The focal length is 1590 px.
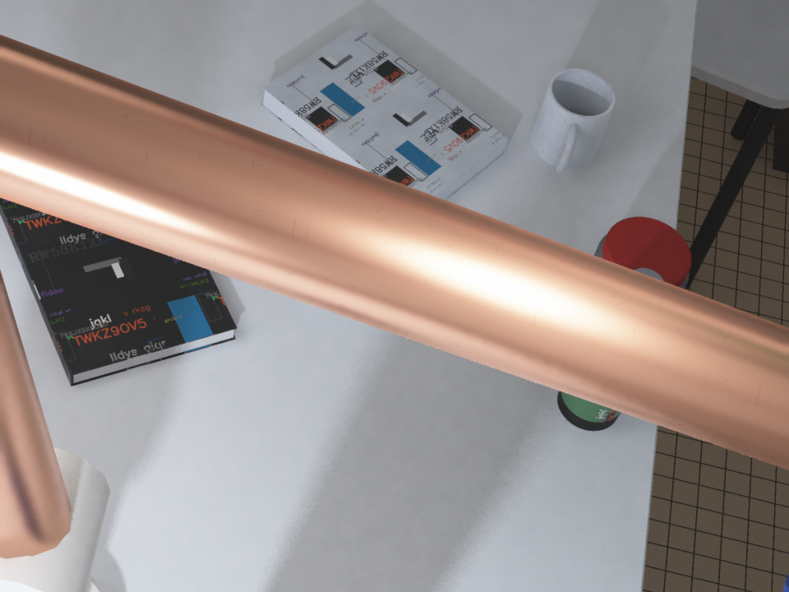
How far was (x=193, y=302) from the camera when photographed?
4.620 ft

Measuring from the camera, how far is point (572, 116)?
1.546 meters

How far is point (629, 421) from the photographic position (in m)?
1.431

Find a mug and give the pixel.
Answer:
(567, 129)

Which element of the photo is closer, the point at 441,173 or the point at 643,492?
the point at 643,492

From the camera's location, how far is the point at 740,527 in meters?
2.345

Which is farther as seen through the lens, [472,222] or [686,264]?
[686,264]

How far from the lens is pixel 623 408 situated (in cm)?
81.8

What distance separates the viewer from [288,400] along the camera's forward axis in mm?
1384

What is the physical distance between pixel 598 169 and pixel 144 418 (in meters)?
0.547

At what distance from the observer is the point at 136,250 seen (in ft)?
4.700

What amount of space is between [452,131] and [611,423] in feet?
1.136

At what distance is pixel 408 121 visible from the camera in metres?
1.574

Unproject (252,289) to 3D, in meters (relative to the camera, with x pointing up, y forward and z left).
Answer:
(0.006, 1.450, 0.130)

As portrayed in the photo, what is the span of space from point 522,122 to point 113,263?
0.464m

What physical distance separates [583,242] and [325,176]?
0.821 metres

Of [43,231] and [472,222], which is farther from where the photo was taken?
[43,231]

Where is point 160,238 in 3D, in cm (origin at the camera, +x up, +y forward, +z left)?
(2.7, 74.6, 11.0)
